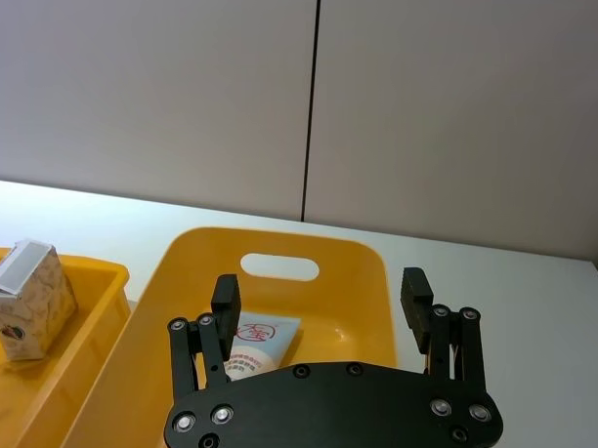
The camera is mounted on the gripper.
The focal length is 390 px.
(1) Estimate the distance from the camera to the beige crinkled pack located at (29, 303).
Solution: 0.332 metres.
(2) Report the depth value at the red logo located at (257, 332).
Solution: 0.393 metres.
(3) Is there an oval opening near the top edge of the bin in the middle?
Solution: Yes, there is.
(4) Is the deep yellow basket located at (187, 283) less than 0.9 metres away from where the picture was taken? True or false?
Solution: True.
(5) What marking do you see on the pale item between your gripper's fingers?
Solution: A red circular logo
(6) distance the deep yellow basket located at (187, 283) and the beige crinkled pack located at (29, 303)
Solution: 0.132 metres.
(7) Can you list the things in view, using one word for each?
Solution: Gripper, bins, packages, table, wall
